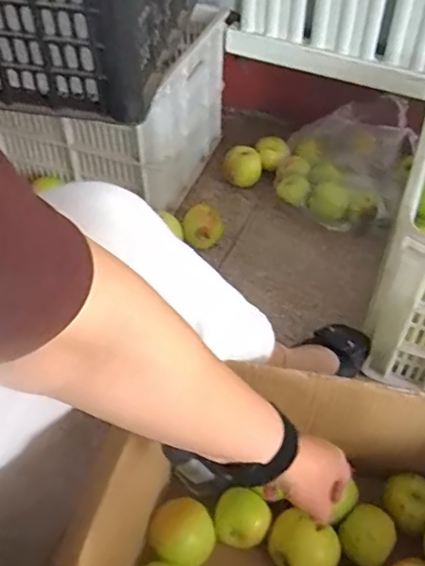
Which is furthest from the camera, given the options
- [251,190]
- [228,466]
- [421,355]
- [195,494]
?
[251,190]

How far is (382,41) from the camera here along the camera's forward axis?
38.34 inches

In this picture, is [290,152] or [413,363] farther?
[290,152]

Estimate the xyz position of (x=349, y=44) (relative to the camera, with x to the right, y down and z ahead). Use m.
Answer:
(0.257, -0.448, 0.986)

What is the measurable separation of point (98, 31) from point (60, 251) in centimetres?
46.7

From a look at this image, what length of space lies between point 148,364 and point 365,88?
851 mm

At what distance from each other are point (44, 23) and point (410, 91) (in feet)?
2.080

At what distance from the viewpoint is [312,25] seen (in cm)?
101.3

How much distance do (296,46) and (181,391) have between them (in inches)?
33.76

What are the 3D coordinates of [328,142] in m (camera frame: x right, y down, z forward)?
(0.224, -0.272, 1.029)

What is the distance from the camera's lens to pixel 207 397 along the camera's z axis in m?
0.356

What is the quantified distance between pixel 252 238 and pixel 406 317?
15.09 inches

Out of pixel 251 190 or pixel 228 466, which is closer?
pixel 228 466

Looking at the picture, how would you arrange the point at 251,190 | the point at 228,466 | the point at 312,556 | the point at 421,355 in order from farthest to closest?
1. the point at 251,190
2. the point at 421,355
3. the point at 312,556
4. the point at 228,466

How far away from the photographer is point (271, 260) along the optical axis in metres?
0.960

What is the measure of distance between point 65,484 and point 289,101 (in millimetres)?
841

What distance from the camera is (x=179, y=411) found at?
1.155 ft

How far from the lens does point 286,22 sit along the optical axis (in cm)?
100.9

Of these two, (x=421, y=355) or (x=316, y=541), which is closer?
(x=316, y=541)

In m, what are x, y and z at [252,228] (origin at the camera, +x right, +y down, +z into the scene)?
(0.075, -0.102, 1.016)

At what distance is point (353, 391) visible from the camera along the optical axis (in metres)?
0.541

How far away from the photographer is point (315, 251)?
0.973 meters

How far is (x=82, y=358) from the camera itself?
1.029ft
